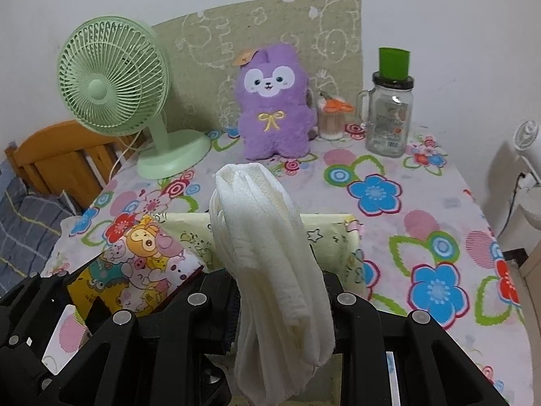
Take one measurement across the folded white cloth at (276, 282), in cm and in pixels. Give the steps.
Physical size ≈ 2.5 cm
Endpoints: (238, 288), (323, 275)
Apparent size = √((323 - 238)² + (288 - 275)²) = 86 px
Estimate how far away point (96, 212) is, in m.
0.39
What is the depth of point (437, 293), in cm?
20.6
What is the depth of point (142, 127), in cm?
37.9
